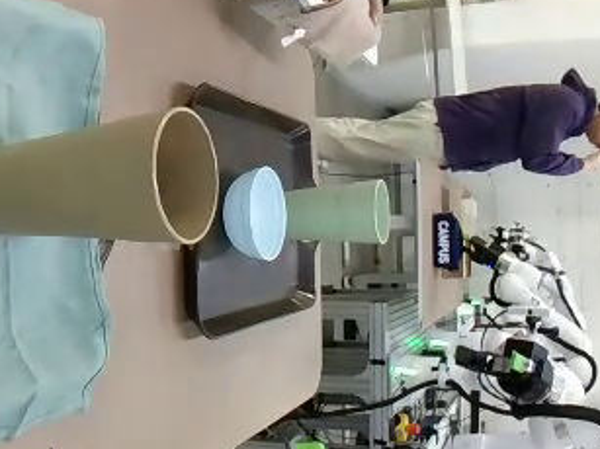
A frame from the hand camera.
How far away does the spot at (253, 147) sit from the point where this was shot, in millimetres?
~950mm

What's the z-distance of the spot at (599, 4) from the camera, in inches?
~168.9in

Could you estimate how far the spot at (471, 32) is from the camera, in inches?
~179.8in

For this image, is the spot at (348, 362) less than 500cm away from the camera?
Yes

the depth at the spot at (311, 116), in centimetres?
~120.6cm

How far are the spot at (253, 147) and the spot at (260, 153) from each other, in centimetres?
~3.0cm

